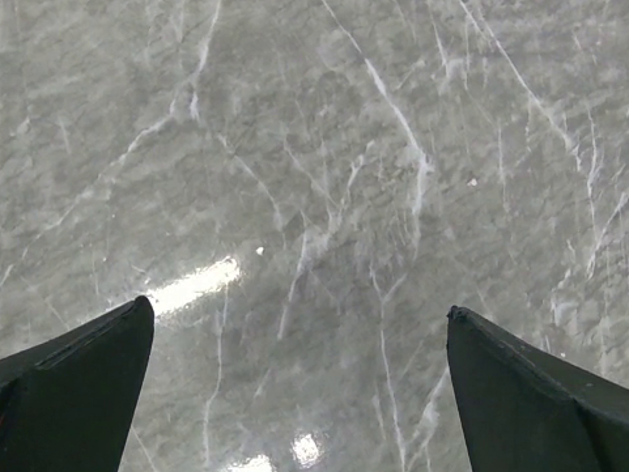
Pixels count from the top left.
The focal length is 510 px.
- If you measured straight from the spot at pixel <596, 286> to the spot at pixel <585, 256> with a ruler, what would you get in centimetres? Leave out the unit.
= 2.7
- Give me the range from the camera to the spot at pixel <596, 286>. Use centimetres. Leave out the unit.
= 41.7
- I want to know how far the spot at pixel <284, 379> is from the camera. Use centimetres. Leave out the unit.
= 37.7
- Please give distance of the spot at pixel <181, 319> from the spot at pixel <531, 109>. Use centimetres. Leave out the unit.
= 32.8
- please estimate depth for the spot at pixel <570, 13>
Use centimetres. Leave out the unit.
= 43.9
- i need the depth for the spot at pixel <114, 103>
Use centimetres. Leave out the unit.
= 38.2
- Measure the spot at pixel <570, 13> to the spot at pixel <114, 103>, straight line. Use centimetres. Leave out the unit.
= 38.3
